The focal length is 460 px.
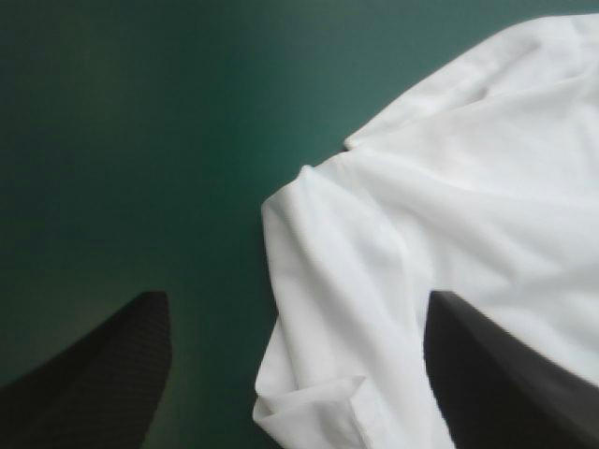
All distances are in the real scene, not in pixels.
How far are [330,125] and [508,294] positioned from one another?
141 mm

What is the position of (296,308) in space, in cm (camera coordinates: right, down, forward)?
(0.0, 5.9, 25.7)

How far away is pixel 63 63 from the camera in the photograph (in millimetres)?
302

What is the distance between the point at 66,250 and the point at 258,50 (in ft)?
0.557

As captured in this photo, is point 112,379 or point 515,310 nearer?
point 112,379

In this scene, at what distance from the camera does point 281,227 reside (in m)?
0.264

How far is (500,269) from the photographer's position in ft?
0.865

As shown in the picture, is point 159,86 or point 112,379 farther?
point 159,86

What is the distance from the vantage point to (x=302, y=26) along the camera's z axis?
0.979 ft

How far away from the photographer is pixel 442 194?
274 millimetres

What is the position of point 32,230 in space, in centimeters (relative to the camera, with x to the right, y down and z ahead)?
(-15.9, 1.8, 28.2)

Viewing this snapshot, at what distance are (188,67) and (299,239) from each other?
0.134 metres

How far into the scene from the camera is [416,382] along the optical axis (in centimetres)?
25.4

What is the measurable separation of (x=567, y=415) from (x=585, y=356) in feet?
0.749

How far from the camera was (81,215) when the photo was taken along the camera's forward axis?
0.282m

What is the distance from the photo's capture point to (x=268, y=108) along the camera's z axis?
0.289 meters

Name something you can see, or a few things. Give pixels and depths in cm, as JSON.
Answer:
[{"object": "shirt", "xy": [468, 187], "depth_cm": 27.4}]
